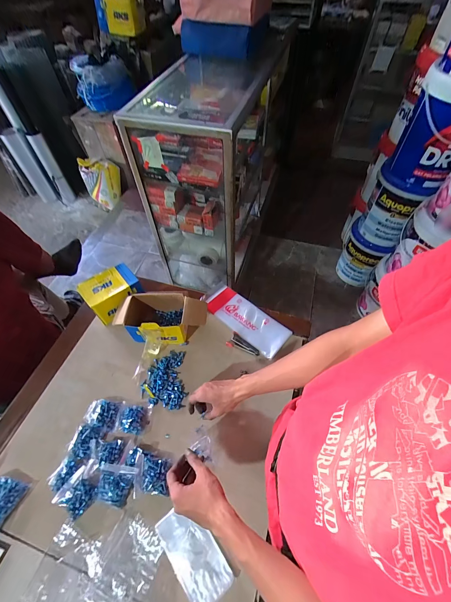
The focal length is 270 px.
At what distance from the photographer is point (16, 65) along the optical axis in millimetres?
1890

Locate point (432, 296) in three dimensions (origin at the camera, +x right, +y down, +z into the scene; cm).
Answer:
(19.4, -0.4, 25.0)

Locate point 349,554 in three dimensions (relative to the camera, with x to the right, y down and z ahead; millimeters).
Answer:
(108, 221, 234)

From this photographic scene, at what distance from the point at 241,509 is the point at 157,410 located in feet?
0.881

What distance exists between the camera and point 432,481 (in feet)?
0.595

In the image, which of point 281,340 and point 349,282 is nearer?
point 281,340

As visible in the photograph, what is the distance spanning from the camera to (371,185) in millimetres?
1516

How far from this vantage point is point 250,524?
19.59 inches

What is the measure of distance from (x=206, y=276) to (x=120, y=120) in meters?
0.799

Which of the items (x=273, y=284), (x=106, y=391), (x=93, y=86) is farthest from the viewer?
(x=93, y=86)

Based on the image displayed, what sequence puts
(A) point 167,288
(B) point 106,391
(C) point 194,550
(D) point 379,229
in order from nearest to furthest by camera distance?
(C) point 194,550 < (B) point 106,391 < (A) point 167,288 < (D) point 379,229

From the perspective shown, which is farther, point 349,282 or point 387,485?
point 349,282

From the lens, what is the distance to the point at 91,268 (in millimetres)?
1957

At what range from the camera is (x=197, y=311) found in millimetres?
690

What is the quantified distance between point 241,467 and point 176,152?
41.59 inches

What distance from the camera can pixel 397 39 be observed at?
177.6cm

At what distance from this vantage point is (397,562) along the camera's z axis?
0.183m

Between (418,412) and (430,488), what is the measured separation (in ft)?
0.172

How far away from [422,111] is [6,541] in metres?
1.758

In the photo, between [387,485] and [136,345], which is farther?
[136,345]

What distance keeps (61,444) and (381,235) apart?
64.28 inches

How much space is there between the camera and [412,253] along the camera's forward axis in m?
1.183

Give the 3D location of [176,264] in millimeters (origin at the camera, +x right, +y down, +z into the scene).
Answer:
(-270, -201, 1478)
